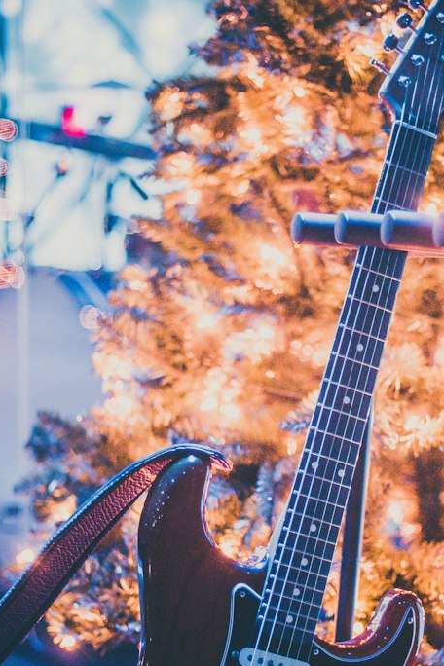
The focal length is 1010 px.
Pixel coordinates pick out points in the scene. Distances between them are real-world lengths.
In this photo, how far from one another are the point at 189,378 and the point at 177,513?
3.02ft

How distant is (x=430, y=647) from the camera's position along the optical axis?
1.80 meters

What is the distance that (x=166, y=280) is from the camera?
6.78 ft

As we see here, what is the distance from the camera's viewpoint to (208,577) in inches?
42.9

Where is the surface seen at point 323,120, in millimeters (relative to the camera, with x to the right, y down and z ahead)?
(200, -412, 1990)

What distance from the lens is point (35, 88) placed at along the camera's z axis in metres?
3.91

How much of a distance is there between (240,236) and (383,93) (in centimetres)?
74

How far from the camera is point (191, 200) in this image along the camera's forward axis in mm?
2073

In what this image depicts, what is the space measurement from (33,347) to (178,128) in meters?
1.38

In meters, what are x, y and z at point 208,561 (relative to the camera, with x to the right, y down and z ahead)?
(-0.01, 0.25, 1.09)

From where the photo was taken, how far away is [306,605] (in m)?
1.11

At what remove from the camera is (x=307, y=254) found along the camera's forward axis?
6.47ft

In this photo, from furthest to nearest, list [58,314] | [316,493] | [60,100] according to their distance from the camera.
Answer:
[60,100] → [58,314] → [316,493]

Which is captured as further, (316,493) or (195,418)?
(195,418)

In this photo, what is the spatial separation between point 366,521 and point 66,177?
83.3 inches

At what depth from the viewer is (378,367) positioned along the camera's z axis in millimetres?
1227

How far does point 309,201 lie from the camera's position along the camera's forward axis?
77.5 inches

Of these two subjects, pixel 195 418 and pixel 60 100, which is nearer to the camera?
pixel 195 418

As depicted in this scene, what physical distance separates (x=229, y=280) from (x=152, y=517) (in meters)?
0.97

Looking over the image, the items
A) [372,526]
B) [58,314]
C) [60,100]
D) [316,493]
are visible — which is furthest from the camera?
[60,100]

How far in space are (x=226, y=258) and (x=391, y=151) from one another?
769 mm

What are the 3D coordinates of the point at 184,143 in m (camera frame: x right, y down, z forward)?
(-0.07, -0.38, 2.10)

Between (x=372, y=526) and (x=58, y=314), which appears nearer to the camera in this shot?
(x=372, y=526)
